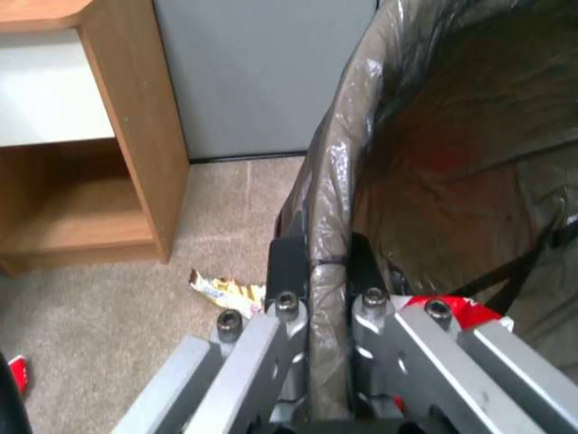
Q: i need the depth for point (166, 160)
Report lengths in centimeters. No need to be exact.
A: 80 centimeters from the camera.
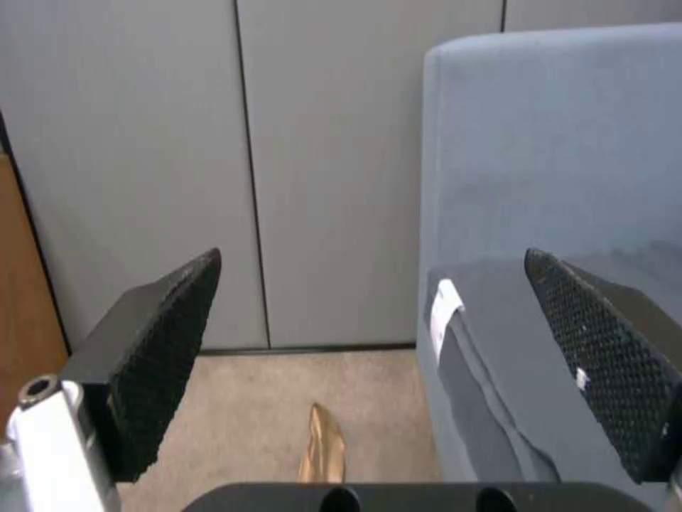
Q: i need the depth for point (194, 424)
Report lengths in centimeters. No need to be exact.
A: 80 centimeters from the camera.
